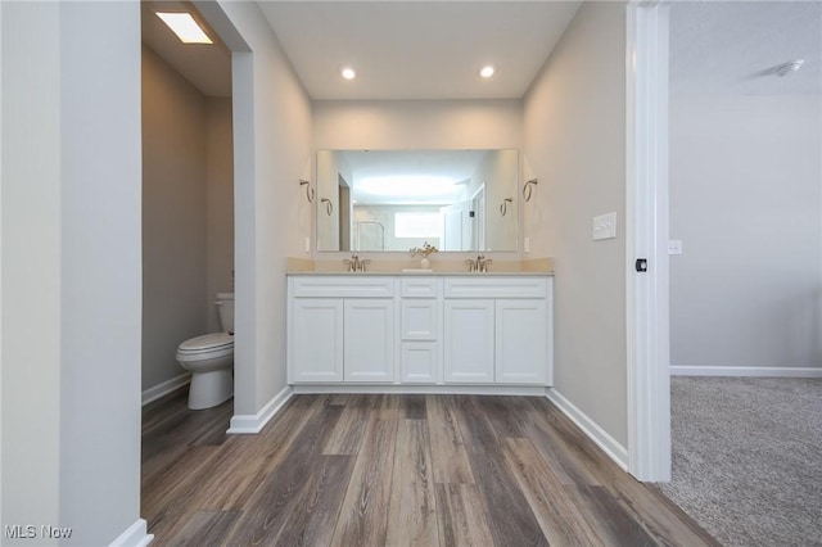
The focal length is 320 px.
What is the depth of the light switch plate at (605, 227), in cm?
154.8
